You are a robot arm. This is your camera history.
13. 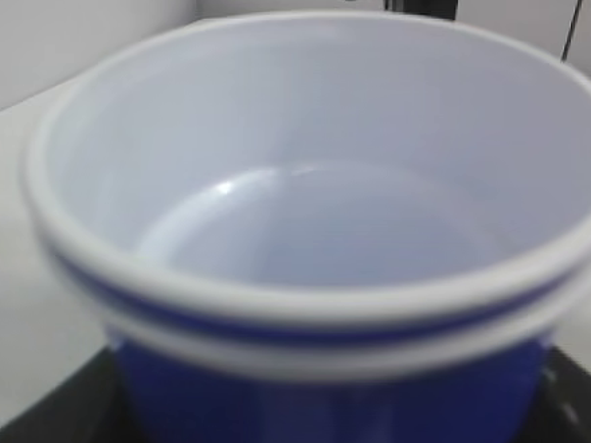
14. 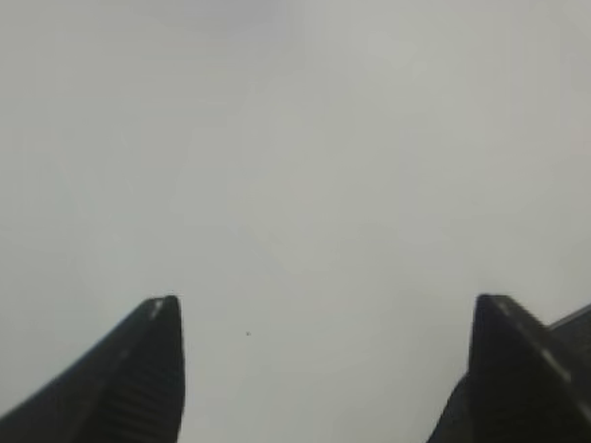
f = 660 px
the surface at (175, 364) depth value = 11 centimetres
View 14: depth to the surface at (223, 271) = 26 centimetres
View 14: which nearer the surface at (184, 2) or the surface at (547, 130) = The surface at (547, 130)
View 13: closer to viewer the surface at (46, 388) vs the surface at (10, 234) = The surface at (46, 388)
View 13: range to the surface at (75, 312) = 31 centimetres
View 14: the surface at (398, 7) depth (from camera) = 32 centimetres
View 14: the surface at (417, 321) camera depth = 25 centimetres
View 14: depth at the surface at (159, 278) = 26 centimetres
